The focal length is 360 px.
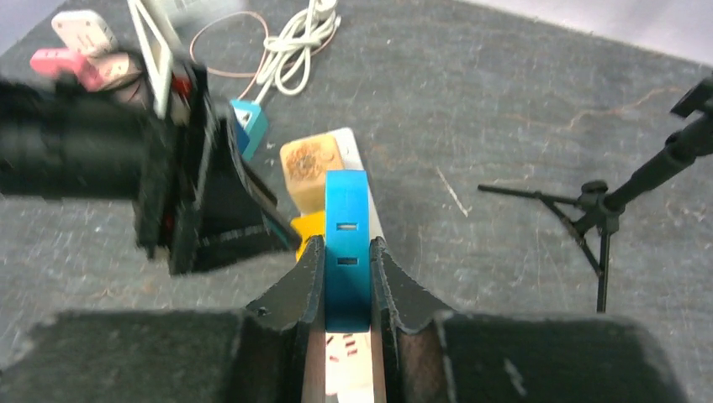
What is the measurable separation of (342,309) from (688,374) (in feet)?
1.25

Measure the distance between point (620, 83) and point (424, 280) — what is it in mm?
367

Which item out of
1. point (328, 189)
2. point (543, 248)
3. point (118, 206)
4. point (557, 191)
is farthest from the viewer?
point (118, 206)

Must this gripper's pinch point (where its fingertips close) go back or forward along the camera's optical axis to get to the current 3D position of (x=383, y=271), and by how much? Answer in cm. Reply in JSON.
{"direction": "back", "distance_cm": 4.6}

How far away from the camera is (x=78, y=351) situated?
3.2 cm

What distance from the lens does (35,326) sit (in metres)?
0.39

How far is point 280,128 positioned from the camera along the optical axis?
0.47m

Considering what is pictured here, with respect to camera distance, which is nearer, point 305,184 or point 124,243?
point 305,184

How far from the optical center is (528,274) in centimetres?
37.1

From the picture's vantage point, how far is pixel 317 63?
516 mm

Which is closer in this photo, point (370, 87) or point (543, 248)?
point (543, 248)

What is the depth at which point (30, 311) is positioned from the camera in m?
0.39

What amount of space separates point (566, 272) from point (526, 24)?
14.21 inches

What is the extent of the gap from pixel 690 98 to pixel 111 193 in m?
0.33

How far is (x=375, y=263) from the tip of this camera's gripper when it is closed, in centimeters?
3.8

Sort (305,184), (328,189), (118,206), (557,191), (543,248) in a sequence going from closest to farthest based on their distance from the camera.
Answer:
1. (328,189)
2. (305,184)
3. (543,248)
4. (557,191)
5. (118,206)

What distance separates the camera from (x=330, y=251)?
0.13m

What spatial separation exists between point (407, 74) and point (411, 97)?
4.2 cm

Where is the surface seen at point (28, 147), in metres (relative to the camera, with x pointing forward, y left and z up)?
(0.156, 0.141, 0.024)

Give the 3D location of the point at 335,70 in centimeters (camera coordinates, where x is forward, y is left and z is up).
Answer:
(50.7, 2.8, 18.4)

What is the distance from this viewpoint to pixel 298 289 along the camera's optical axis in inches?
3.56

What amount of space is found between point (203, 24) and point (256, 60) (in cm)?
12.7

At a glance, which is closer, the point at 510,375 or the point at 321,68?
the point at 510,375

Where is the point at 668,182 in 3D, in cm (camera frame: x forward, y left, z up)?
(40.2, -35.0, 2.3)

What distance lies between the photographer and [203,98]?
0.18m

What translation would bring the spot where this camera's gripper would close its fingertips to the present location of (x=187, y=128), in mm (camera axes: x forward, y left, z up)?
(30, 81, 54)

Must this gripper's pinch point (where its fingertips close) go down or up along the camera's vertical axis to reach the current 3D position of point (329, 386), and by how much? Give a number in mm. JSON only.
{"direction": "down", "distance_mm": 116}
